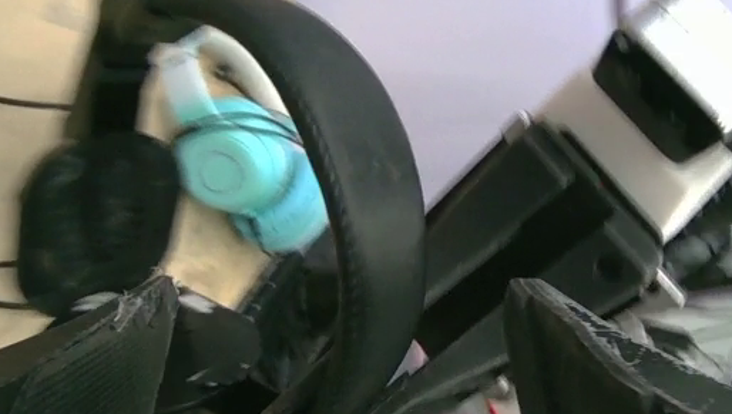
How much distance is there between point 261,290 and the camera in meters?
0.53

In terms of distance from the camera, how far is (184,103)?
1.438 ft

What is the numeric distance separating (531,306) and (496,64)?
24.97 inches

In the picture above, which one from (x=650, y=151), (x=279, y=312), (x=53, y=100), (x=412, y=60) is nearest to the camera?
(x=650, y=151)

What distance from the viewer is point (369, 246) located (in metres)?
0.16

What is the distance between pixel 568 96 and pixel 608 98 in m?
0.01

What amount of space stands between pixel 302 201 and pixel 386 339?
0.32 m

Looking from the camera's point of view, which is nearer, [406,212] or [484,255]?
[406,212]

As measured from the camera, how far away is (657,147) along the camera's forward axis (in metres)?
0.19

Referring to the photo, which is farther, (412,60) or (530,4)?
(412,60)

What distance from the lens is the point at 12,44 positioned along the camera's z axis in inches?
13.82

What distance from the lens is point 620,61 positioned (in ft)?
0.59

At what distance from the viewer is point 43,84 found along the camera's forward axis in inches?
14.44

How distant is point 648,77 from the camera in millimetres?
174

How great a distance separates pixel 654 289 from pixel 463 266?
0.06 m

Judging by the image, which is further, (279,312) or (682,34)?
(279,312)

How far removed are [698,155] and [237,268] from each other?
15.25 inches

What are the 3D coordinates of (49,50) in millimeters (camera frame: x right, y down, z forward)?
(-193, -96, 374)

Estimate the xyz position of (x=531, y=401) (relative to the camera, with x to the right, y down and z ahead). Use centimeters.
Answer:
(3.8, 4.4, 13.8)

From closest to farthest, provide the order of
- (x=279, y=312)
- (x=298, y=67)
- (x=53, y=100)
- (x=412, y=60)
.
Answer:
(x=298, y=67) < (x=53, y=100) < (x=279, y=312) < (x=412, y=60)

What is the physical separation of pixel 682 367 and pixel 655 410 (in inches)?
0.87

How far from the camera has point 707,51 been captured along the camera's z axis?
162mm

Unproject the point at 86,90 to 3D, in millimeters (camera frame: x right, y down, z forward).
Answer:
(-108, -45, 237)
